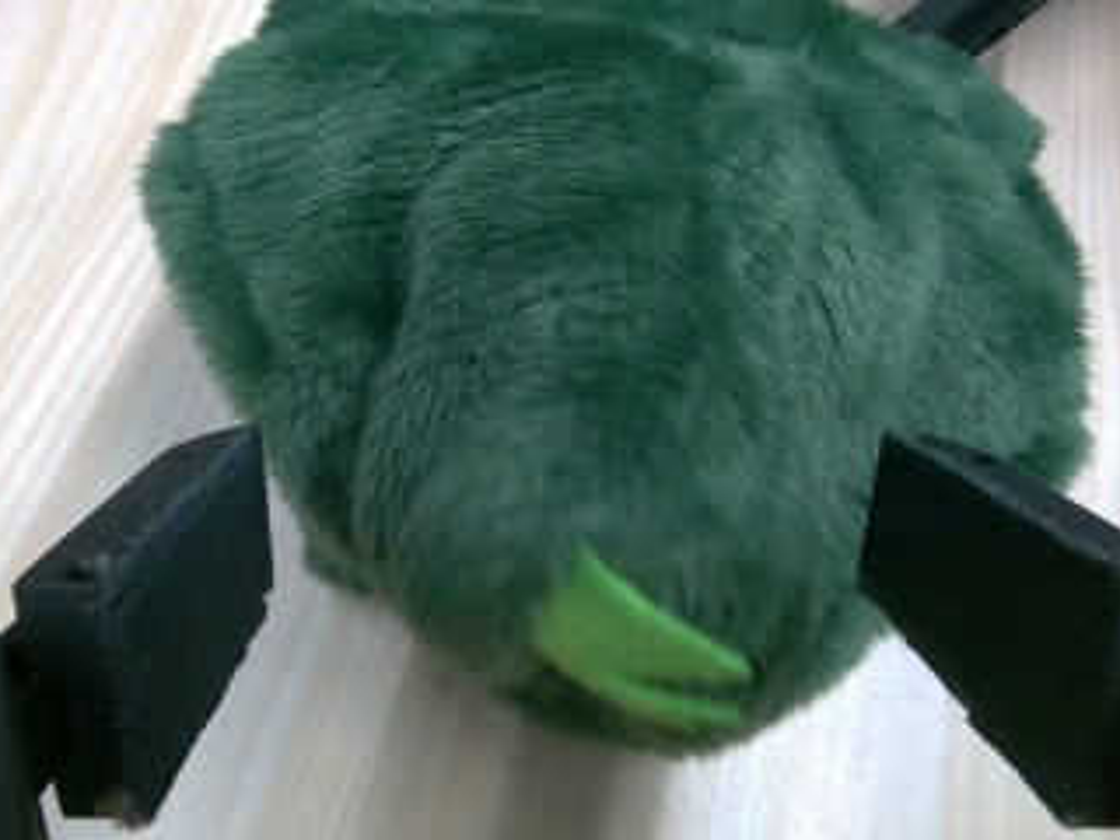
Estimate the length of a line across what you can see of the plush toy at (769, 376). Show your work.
True span ≈ 12.9 cm
Edge pixels: (218, 376), (1083, 376)
Span in the image = 1083 − 218 = 865 px
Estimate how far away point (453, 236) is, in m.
0.105
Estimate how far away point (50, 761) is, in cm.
6.5
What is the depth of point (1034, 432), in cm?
10.4
